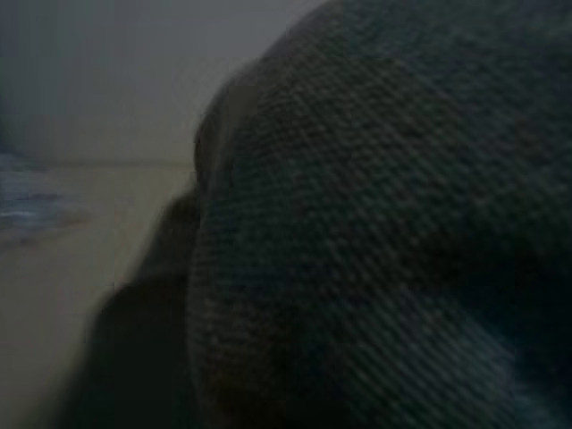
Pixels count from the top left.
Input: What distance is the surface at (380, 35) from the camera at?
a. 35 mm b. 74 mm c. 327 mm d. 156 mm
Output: b
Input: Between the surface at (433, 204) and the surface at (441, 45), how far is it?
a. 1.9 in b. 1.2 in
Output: b
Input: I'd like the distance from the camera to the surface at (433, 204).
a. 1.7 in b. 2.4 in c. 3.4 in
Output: b
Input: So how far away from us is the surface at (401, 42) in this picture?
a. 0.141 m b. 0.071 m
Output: b
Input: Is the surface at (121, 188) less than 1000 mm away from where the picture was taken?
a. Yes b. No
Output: a
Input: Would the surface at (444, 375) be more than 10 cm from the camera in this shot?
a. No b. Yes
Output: a
